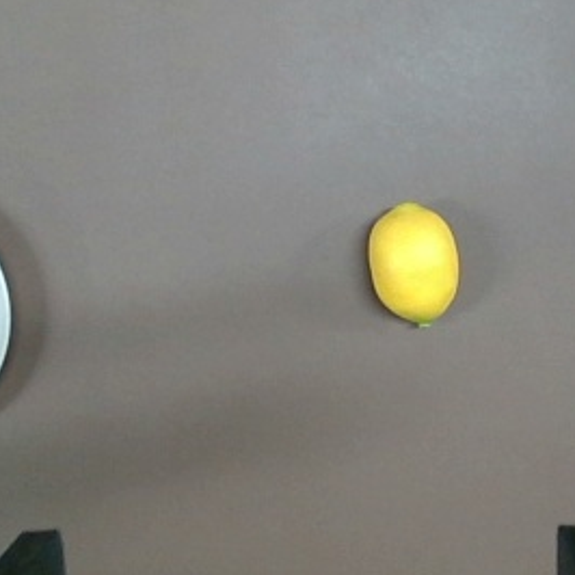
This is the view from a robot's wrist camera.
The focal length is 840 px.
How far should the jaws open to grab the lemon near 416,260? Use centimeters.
6.6
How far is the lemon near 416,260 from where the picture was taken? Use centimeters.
58.3
